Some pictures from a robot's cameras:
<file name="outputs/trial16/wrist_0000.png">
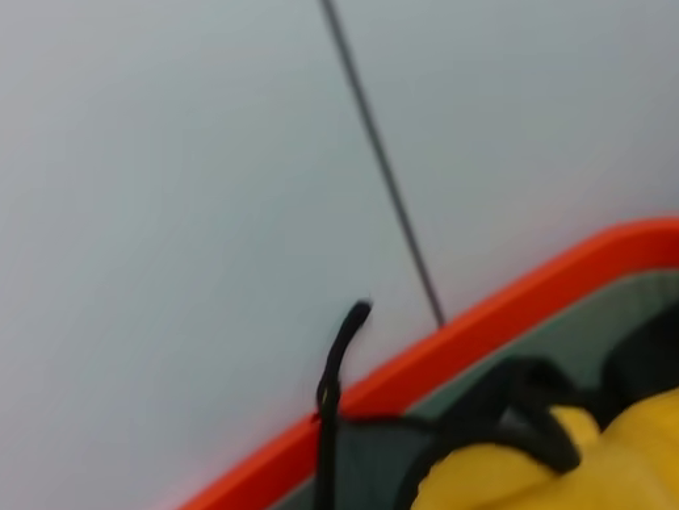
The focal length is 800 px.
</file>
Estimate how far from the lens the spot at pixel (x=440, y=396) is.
0.383 m
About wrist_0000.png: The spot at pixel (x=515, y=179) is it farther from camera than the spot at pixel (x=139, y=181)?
Yes
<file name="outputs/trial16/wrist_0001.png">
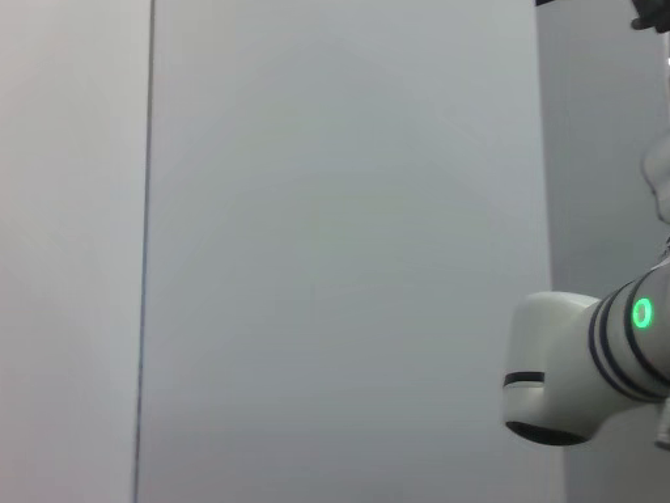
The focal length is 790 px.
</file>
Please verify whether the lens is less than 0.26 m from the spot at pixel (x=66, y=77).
No
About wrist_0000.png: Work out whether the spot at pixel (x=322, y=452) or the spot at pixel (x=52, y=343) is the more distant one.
The spot at pixel (x=322, y=452)
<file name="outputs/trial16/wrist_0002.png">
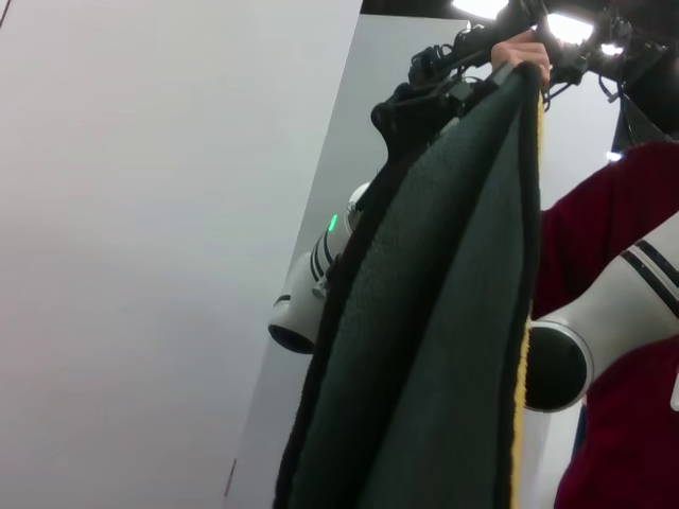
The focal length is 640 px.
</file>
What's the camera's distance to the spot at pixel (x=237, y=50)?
0.758 m
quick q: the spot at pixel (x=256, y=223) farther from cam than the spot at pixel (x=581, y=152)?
No
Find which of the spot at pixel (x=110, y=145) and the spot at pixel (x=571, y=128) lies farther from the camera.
The spot at pixel (x=571, y=128)
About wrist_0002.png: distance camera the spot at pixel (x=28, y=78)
0.699 m
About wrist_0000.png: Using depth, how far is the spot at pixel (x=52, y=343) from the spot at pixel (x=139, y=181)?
0.071 m
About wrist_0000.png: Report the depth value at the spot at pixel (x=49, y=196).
0.291 m
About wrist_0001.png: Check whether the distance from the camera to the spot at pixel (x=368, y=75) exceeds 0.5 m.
Yes
